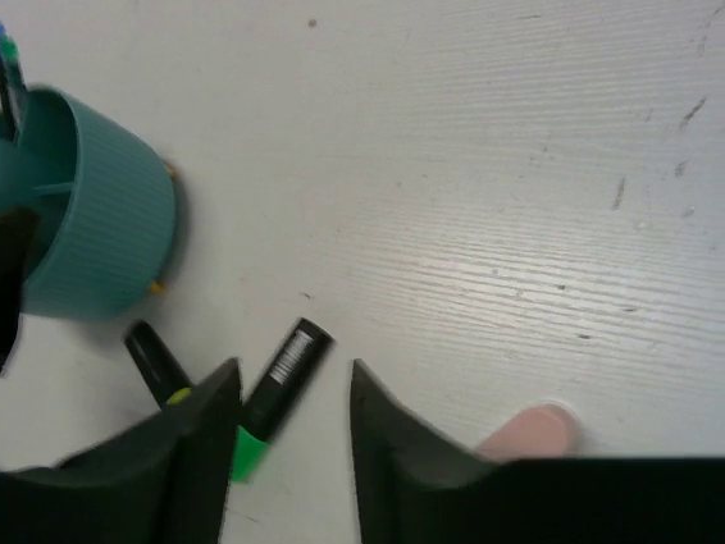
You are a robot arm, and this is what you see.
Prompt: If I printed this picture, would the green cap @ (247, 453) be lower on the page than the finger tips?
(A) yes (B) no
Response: (A) yes

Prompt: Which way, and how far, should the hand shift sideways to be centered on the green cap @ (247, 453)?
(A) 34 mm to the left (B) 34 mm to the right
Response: (A) 34 mm to the left

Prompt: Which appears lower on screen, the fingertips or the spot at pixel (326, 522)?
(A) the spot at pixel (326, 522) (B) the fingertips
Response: (A) the spot at pixel (326, 522)

